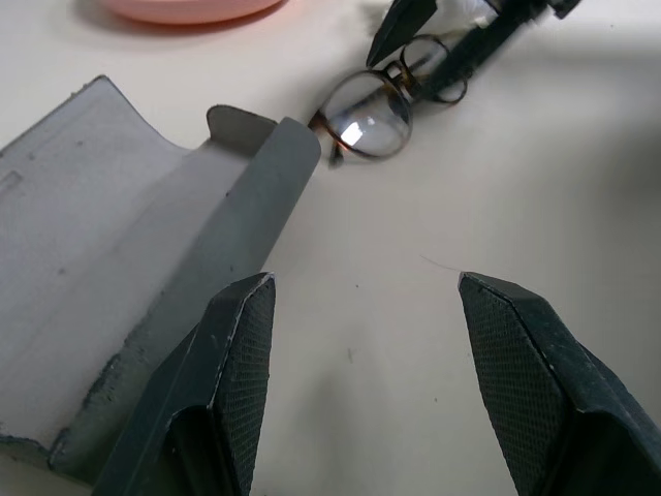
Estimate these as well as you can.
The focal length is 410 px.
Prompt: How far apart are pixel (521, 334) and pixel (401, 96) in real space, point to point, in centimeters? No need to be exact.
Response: 18

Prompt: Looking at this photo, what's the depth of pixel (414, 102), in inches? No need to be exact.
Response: 9

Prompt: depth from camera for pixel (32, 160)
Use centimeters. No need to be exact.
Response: 17

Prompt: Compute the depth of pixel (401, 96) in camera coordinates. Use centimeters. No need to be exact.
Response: 22

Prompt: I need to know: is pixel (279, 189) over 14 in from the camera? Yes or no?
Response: No

